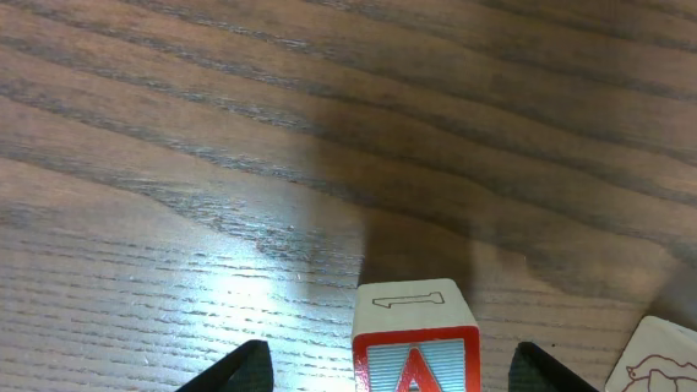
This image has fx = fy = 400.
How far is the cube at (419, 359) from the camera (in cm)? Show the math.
Physical span ≈ 2.9 cm
Edges: (354, 364), (479, 356)
Span in pixels = √((479 − 354)² + (364 − 356)²) = 125 px
Distance = focal length × physical span ÷ span in pixels = 400 × 2.9 ÷ 125 = 9.3 cm
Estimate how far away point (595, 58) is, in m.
0.108
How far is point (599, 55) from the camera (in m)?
0.108
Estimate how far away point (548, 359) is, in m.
0.081
